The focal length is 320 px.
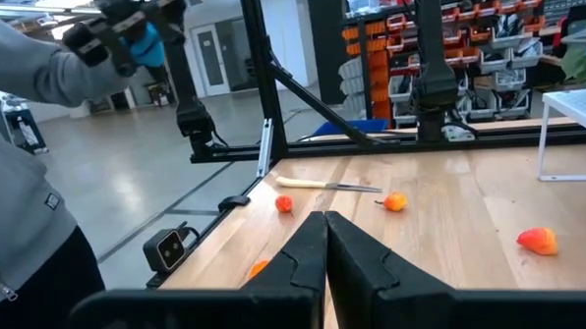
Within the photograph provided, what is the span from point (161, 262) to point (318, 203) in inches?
10.60

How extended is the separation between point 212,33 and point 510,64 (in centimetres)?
410.6

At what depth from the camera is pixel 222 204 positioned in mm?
609

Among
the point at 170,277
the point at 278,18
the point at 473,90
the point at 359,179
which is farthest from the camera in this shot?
the point at 278,18

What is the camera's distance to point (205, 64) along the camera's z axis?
4.97 metres

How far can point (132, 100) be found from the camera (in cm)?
535.9

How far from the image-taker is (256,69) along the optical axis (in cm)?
73.4

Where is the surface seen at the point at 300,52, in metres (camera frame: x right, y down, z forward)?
(0.115, -1.760, 5.003)

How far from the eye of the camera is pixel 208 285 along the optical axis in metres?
0.41

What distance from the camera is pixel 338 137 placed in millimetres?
838

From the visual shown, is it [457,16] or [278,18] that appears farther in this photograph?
[278,18]

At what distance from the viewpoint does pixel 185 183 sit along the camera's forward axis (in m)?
3.14

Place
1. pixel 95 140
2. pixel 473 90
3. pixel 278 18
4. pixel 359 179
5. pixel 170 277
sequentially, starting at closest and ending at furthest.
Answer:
pixel 170 277
pixel 359 179
pixel 473 90
pixel 278 18
pixel 95 140

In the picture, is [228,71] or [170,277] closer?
[170,277]

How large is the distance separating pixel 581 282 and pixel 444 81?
1.416 feet

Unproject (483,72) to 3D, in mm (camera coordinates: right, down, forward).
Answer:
(1229, -596, 2044)

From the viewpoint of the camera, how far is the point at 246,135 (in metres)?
3.53

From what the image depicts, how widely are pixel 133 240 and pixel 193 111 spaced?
1770 millimetres

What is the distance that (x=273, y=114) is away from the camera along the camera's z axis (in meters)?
0.77

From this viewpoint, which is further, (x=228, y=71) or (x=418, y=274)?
(x=228, y=71)

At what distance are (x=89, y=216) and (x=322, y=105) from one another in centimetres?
282.6

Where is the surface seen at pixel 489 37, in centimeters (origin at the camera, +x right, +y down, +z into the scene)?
(121.0, -78.2, 195.2)

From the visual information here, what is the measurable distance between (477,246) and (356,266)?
388mm
